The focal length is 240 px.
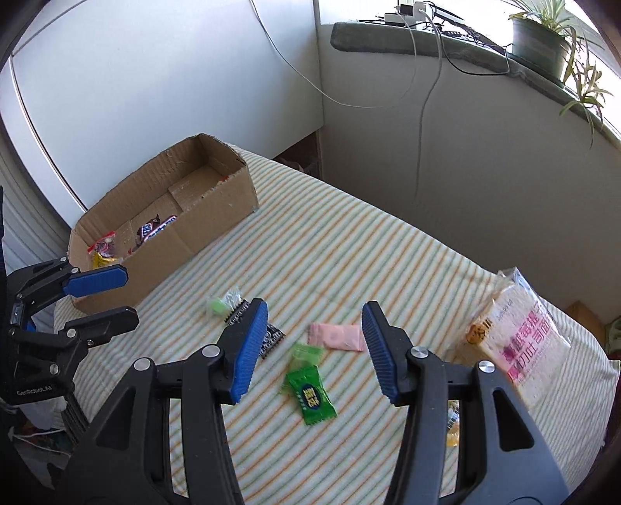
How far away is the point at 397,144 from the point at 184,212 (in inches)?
19.82

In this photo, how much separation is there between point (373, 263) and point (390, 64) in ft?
1.473

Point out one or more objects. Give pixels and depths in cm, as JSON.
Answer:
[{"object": "green wrapped candy", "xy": [311, 394], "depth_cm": 15.4}, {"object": "pink sachet", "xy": [337, 335], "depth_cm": 18.5}, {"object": "cardboard box", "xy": [217, 205], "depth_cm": 23.0}]

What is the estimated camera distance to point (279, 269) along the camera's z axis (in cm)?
23.0

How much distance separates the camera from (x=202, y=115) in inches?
14.36

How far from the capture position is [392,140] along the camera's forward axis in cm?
52.0

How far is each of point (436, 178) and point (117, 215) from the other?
648mm

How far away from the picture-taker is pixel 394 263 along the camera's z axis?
8.73 inches

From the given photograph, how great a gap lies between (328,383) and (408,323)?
85 mm

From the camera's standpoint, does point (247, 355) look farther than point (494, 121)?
No

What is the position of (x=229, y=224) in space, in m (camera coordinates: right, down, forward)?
(-0.094, -0.024, 0.260)

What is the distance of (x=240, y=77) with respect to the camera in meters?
0.373

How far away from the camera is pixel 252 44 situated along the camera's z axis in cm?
33.7

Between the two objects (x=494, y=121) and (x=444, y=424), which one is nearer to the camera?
(x=444, y=424)

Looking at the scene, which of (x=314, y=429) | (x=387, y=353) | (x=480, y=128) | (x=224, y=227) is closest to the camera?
(x=387, y=353)

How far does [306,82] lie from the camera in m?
0.503

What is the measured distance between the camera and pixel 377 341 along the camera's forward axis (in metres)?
0.088

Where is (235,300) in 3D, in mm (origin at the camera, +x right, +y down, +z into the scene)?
(-72, 51, 210)
